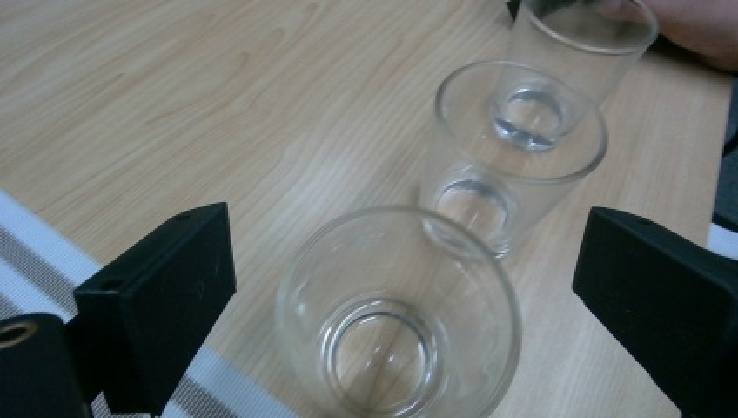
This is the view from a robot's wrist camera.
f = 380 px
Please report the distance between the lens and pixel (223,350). The camera is 7.3 inches from pixel (223,350).
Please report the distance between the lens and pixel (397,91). The camera is 11.5 inches from pixel (397,91).
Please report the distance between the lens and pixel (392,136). The camera is 10.5 inches from pixel (392,136).
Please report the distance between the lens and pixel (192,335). The camera is 3.1 inches from pixel (192,335).
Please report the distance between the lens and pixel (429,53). The camera is 12.6 inches from pixel (429,53).
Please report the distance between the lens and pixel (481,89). The camera is 7.5 inches from pixel (481,89).
